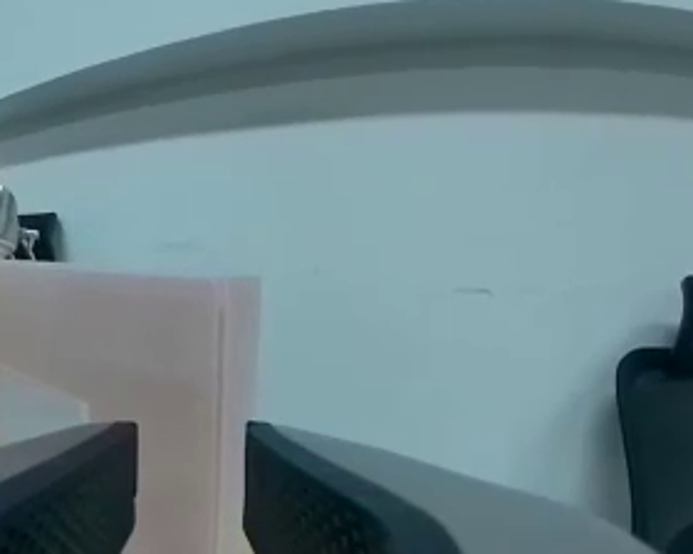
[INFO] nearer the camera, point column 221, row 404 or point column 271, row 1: Point column 221, row 404
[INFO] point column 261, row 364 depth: 79.6 centimeters
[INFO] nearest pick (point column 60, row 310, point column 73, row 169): Point column 60, row 310
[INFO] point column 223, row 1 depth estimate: 59.6 centimeters
